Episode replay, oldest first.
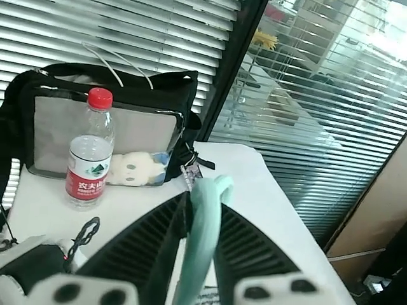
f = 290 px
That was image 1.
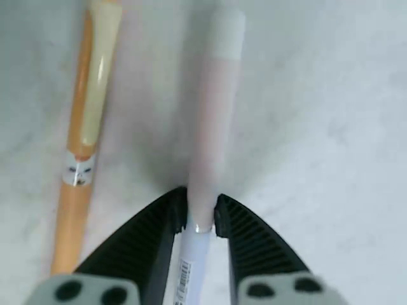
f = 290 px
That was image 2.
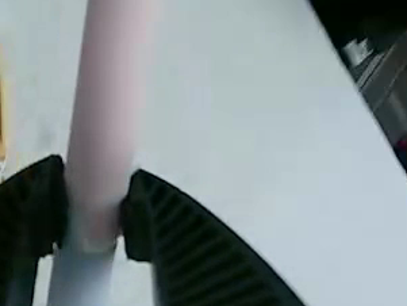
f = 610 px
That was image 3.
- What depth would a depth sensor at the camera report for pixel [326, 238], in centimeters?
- About 47.4 cm
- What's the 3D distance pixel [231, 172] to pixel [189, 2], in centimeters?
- About 12.3 cm
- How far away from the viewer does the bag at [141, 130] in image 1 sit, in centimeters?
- About 51.7 cm
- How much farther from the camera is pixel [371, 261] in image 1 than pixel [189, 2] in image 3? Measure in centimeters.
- 99.0 cm
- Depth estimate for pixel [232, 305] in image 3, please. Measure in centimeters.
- About 9.9 cm
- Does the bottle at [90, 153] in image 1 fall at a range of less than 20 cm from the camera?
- No
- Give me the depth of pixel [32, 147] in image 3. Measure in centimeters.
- About 33.9 cm
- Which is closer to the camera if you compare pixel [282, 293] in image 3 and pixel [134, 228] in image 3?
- Pixel [282, 293] in image 3
